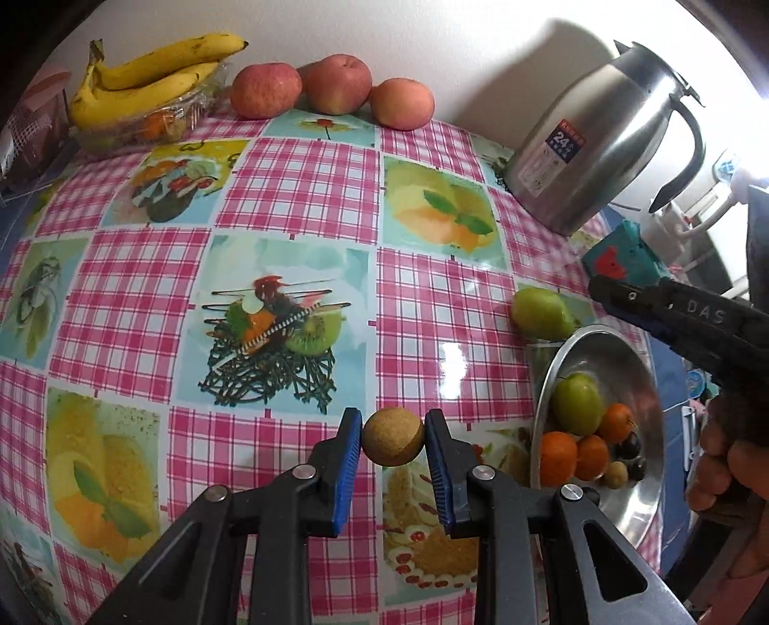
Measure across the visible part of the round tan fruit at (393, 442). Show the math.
Physical size ≈ 2.4 cm
Opposite edges: (393, 407), (393, 467)
Apparent size = 467 − 407 = 60 px
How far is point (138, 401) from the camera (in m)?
0.13
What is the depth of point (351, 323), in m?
0.18
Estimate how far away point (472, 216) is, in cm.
25.4
